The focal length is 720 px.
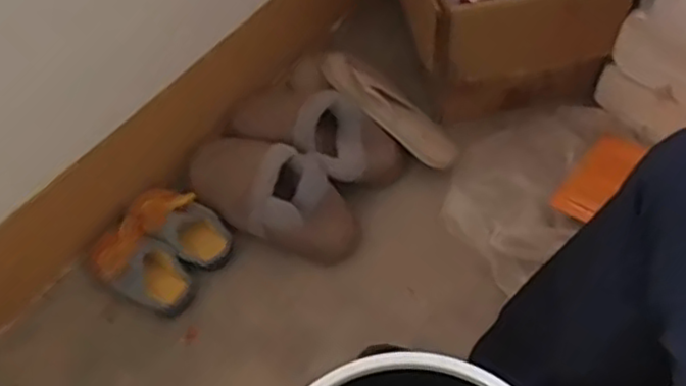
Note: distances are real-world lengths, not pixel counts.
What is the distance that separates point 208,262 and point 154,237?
8.0cm

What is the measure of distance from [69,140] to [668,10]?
0.766 metres

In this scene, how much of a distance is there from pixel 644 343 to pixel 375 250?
464 mm

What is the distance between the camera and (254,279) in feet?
3.151

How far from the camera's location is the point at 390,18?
1216mm

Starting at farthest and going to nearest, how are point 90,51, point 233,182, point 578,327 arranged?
point 233,182 > point 90,51 > point 578,327

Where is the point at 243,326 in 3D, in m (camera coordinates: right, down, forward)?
(-0.129, 0.173, 0.942)

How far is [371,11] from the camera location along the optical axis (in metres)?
1.211

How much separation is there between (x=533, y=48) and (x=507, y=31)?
2.17 inches

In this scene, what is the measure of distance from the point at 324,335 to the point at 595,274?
428mm

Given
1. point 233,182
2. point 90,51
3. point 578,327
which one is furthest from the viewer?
point 233,182

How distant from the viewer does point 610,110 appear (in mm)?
1080

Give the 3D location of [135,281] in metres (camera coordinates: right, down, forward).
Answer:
(-0.271, 0.115, 0.947)

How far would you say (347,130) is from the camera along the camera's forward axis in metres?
1.055

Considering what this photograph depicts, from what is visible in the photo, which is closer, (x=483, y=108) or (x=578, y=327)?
(x=578, y=327)

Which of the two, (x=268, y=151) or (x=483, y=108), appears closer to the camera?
(x=268, y=151)

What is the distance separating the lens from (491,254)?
972 mm

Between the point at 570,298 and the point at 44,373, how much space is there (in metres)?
0.663

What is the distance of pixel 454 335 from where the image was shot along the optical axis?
935 mm

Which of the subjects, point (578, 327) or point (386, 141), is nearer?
point (578, 327)

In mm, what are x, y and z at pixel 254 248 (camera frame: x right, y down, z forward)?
(-122, 77, 999)

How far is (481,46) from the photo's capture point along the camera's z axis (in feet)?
3.237

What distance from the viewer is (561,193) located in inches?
39.55
